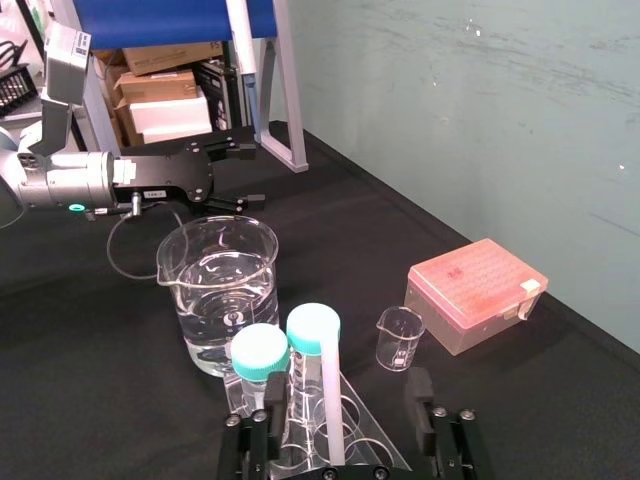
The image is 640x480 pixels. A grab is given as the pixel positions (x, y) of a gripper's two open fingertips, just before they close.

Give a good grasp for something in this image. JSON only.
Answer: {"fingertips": [[364, 334], [431, 351]]}

